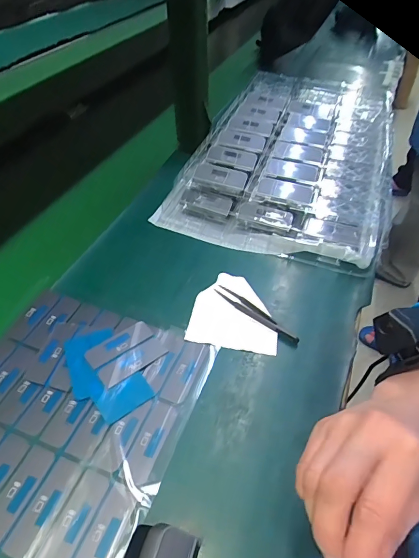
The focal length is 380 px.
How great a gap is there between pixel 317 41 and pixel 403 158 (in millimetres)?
943

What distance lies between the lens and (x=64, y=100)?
2.753 ft

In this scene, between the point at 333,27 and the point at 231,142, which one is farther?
the point at 333,27

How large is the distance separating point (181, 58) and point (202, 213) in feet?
0.92

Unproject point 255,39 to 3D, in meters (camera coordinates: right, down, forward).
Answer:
(0.134, -0.703, 1.122)

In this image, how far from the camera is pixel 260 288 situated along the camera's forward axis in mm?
463

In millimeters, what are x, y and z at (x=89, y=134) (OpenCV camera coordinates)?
(-276, -334, 882)

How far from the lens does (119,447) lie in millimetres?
330

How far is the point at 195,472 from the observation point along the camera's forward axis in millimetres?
319

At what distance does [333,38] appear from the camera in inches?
43.92

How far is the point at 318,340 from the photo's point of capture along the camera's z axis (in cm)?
41.5

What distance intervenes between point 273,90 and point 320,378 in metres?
0.65

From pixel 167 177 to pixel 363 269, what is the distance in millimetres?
360

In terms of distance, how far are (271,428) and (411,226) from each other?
115.9 centimetres

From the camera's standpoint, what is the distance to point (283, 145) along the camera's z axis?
0.61m

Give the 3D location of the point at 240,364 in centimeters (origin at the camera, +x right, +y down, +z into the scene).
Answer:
(3.2, 8.8, 39.1)

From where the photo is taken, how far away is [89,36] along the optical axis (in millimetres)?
1316

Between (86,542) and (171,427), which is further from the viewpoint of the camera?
(171,427)

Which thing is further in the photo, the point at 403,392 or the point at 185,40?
the point at 185,40

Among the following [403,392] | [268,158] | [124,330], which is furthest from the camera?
[268,158]

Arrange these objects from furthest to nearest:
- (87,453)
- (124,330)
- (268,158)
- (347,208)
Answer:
(268,158), (347,208), (124,330), (87,453)

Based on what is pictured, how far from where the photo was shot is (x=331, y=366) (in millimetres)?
392

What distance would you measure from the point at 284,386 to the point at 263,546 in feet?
0.45
